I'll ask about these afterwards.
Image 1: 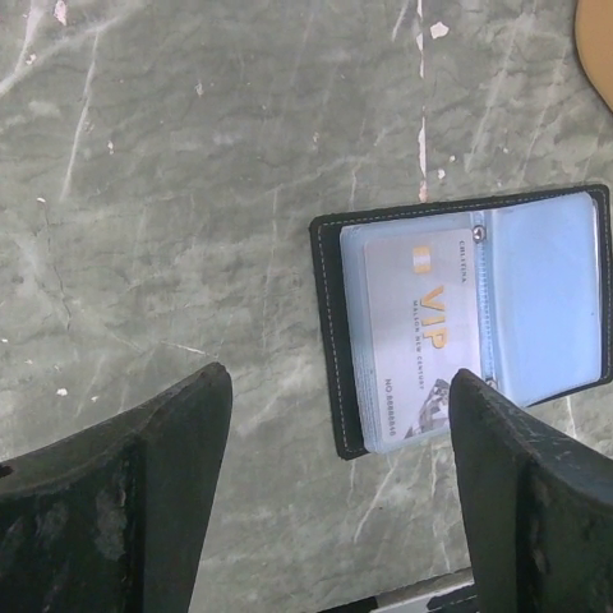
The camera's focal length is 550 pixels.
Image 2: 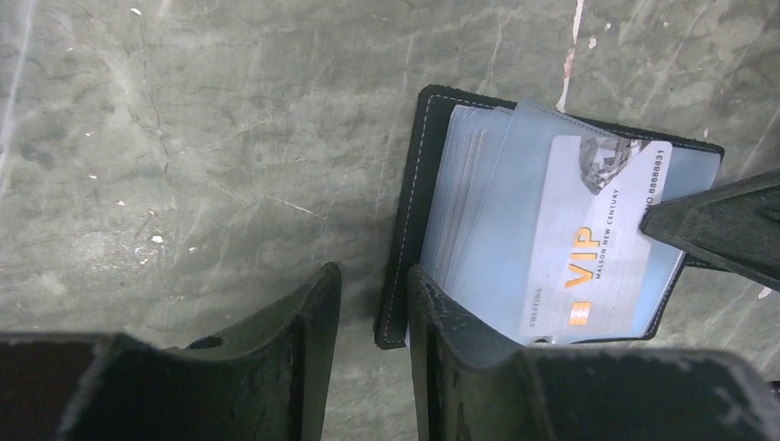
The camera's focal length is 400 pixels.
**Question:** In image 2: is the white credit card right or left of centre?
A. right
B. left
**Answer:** A

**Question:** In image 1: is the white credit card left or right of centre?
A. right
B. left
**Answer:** A

